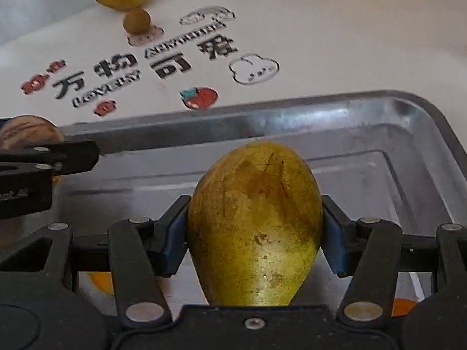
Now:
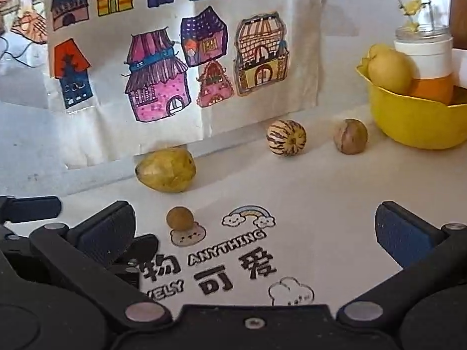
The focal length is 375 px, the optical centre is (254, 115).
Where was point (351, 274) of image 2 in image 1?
[317, 49]
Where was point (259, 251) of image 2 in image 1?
[219, 37]
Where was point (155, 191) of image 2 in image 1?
[112, 9]
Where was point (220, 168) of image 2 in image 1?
out of view
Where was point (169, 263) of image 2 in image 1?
[125, 60]
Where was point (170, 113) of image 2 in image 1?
out of view
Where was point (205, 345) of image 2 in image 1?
on the gripper
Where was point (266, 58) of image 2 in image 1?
out of view
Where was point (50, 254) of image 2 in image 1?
on the gripper
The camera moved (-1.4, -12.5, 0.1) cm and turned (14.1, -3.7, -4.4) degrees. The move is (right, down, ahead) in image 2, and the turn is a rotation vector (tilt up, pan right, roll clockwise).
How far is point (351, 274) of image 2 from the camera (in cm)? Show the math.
Match in image 1: (317, 49)
Lens distortion: too large to triangulate
Depth by eye ≈ 32.6 cm
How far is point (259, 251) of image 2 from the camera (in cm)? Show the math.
Match in image 1: (219, 37)
Lens distortion: too large to triangulate
Depth by eye ≈ 36.2 cm
